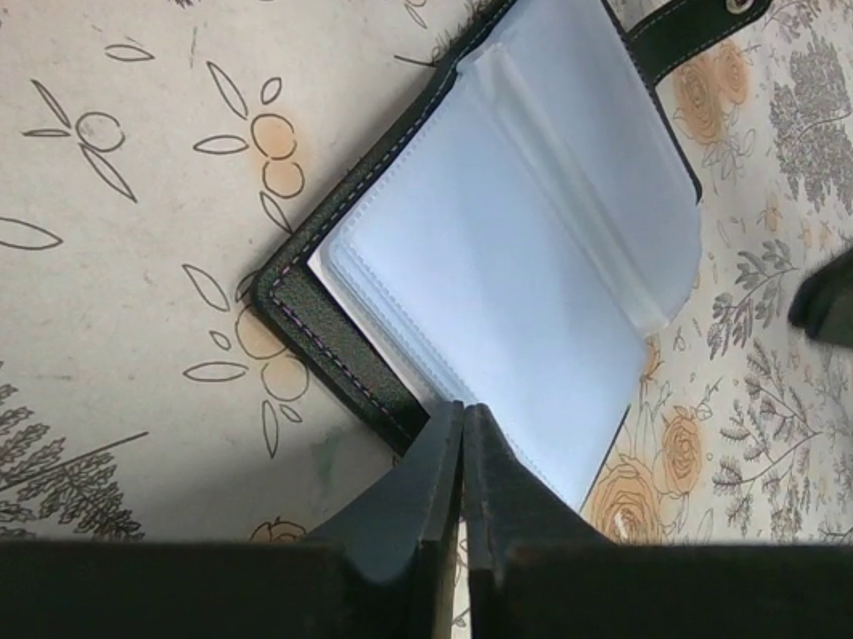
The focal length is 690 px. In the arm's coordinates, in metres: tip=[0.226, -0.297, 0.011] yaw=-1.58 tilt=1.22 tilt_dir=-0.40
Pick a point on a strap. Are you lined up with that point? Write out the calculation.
Strap: pixel (714, 8)
Where the gripper would land, going straight down: (439, 417)
Gap right in the image ≈ 0.085 m
Gap up in the image ≈ 0.129 m
Image right, in the arm's axes = (cos(yaw), sin(yaw)) = (cos(-1.58), sin(-1.58)) = (-0.009, -1.000)
Image up, in the arm's axes = (-sin(yaw), cos(yaw)) = (1.000, -0.009)
Move = gap right * image right + gap up * image up = 0.085 * (-0.009, -1.000) + 0.129 * (1.000, -0.009) = (0.128, -0.086) m
New position = tip + move = (0.226, -0.297) + (0.128, -0.086) = (0.354, -0.383) m
Length of the move = sqrt(0.128^2 + (-0.086)^2) = 0.154 m
Lined up (within 0.02 m)? 0.154 >= 0.02, so no
